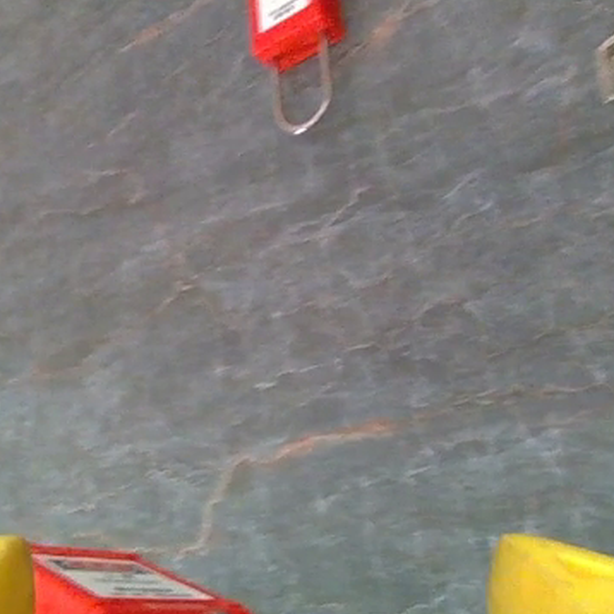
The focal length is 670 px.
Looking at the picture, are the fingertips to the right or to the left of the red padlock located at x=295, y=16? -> left
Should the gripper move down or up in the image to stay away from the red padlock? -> down
